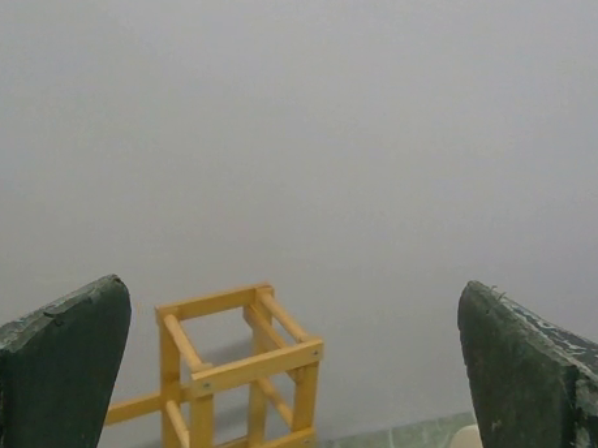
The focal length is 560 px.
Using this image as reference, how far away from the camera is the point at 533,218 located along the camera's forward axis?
82.2cm

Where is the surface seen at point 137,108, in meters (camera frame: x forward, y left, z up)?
(0.625, 0.177, 0.127)

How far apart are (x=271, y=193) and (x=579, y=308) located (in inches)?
22.30

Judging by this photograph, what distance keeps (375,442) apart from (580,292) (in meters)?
0.41

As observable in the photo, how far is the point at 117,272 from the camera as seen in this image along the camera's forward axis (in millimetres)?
686

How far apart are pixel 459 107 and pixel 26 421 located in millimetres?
704

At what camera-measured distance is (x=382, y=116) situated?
2.307ft

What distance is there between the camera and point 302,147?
0.69 metres

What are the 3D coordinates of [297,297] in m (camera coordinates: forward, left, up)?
(0.764, 0.001, -0.100)

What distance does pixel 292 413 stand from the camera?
1.923 feet

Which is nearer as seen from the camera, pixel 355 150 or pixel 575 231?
pixel 355 150

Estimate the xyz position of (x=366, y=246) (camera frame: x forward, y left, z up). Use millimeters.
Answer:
(764, -93, -31)

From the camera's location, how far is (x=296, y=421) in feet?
1.81

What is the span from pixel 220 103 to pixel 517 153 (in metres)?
0.42

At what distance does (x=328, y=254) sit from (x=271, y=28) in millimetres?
296

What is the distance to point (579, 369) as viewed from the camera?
8.6 centimetres

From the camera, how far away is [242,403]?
31.36 inches

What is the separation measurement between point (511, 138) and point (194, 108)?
16.85 inches

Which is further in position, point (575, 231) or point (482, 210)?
point (575, 231)

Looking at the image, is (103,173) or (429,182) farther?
(429,182)

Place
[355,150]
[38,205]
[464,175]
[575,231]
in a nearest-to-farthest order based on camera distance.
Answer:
[38,205], [355,150], [464,175], [575,231]

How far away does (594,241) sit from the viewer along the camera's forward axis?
2.854ft

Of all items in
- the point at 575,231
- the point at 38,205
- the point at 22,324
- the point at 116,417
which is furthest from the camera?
the point at 575,231
